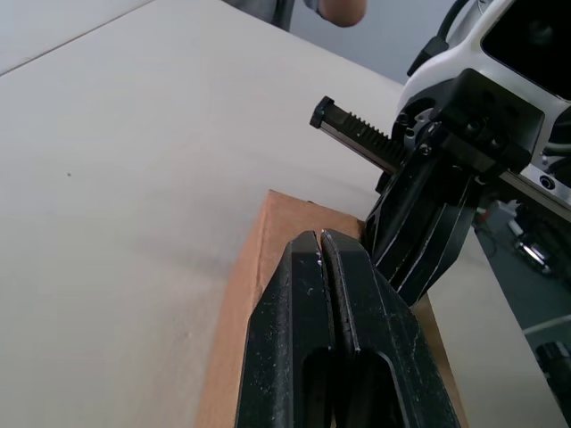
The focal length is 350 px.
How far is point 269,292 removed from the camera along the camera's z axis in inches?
2.78

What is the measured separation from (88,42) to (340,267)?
0.993ft

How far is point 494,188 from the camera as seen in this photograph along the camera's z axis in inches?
4.86

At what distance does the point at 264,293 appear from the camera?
0.235 ft

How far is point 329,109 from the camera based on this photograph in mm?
156

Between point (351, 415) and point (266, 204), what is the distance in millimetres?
74

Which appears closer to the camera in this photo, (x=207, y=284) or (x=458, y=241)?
(x=458, y=241)

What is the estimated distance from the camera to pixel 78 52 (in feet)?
0.85

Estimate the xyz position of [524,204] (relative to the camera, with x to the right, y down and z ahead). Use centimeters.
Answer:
(8.5, -0.3, 12.5)

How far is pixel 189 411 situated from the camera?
0.12m

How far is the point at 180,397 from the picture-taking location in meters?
0.12

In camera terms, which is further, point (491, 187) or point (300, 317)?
point (491, 187)

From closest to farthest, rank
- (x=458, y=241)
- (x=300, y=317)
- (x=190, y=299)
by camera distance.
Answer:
(x=300, y=317) → (x=458, y=241) → (x=190, y=299)

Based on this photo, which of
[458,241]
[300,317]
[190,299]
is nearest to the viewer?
[300,317]

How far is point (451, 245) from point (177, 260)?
117 mm

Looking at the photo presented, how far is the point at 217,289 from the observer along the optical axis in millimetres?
162

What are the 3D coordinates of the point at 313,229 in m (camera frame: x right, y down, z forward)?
(0.009, 0.006, 0.118)

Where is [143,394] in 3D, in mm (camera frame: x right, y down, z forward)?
(-50, 64, 122)

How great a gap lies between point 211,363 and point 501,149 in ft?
0.41

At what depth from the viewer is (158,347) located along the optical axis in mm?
135

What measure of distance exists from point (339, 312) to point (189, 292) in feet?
0.35

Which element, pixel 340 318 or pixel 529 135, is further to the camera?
pixel 529 135
